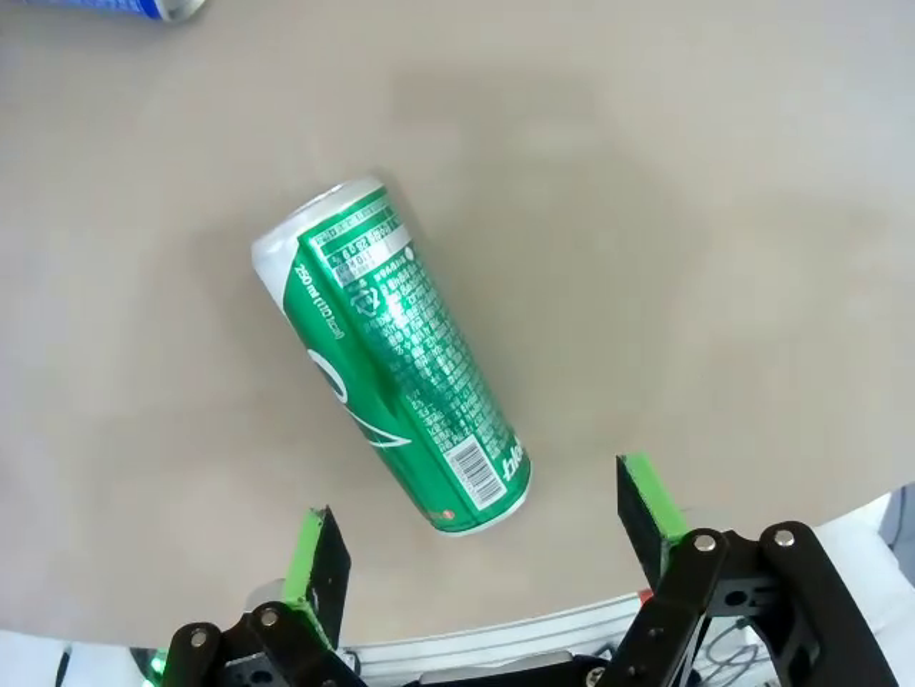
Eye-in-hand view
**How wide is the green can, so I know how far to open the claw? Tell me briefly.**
4.9 cm

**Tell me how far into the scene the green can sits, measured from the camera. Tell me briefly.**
Looks like 17.1 cm.

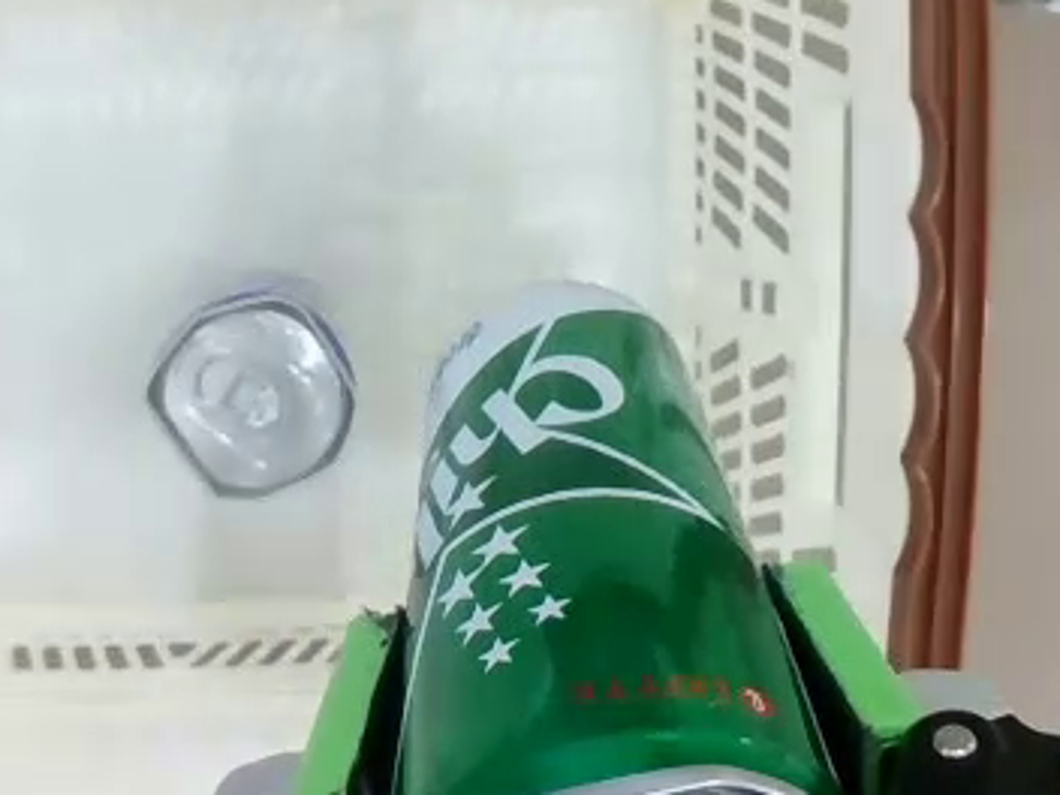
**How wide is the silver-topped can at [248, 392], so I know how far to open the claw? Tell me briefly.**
7.0 cm

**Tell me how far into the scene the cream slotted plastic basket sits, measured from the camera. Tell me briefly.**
Looks like 22.1 cm.

